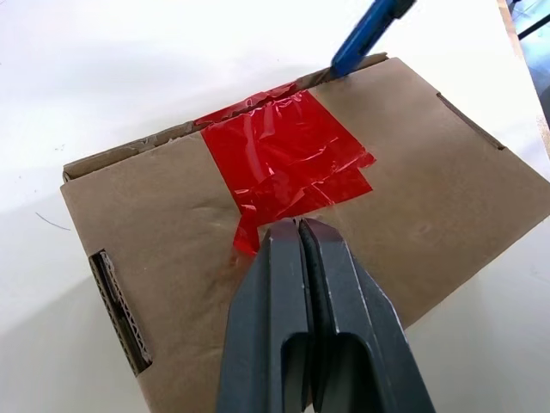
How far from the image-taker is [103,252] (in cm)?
10.1

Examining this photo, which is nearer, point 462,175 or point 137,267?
point 137,267

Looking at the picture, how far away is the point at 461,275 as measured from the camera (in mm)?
110

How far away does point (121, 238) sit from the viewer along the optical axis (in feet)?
0.34

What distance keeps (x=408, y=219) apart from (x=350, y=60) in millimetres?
78

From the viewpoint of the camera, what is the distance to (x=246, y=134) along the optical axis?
0.13m

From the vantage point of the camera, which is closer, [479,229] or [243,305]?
[243,305]

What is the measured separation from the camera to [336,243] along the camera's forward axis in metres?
0.08

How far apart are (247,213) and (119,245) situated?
0.133ft

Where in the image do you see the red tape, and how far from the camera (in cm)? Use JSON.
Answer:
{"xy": [284, 163], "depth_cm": 12.6}

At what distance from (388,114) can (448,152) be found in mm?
30

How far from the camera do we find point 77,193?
110 millimetres

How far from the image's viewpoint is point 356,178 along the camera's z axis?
0.13 metres

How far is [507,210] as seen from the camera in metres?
0.12

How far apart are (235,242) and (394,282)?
0.05 m

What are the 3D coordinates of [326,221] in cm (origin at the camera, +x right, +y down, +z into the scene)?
(1.8, 0.5, 11.5)

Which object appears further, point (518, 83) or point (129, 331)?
point (518, 83)

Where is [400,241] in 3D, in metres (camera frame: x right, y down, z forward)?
(0.042, 0.011, 0.114)
